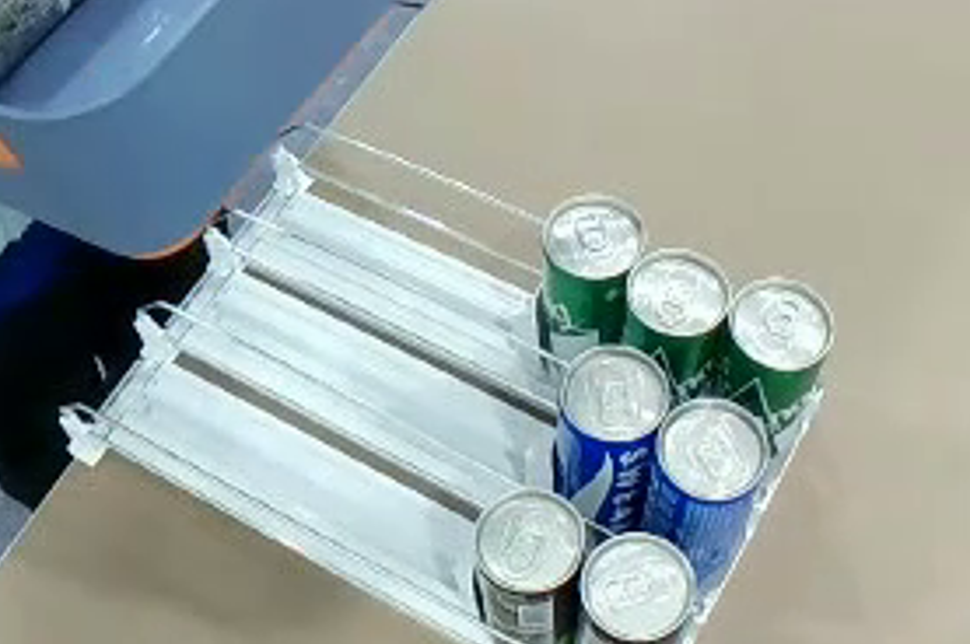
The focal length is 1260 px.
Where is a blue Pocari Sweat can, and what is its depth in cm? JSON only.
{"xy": [611, 393], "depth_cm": 57.4}
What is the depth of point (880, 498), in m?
0.677
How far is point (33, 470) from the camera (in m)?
1.064
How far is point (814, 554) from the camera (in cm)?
67.1
